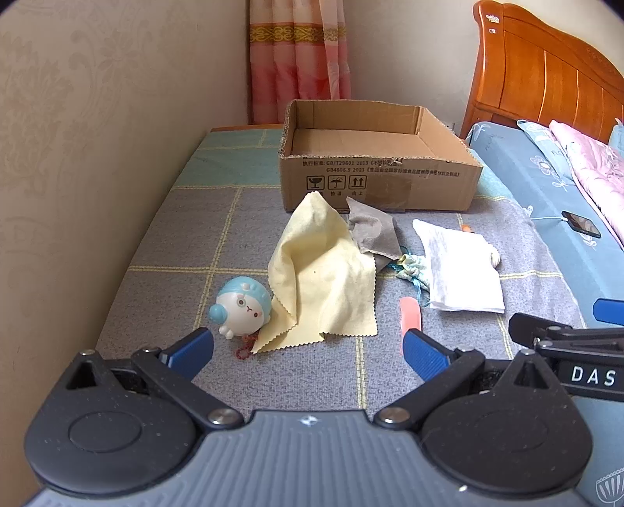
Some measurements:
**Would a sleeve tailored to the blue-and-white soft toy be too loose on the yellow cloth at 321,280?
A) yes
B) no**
B) no

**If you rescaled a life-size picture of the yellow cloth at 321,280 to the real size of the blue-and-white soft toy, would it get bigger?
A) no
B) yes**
A) no

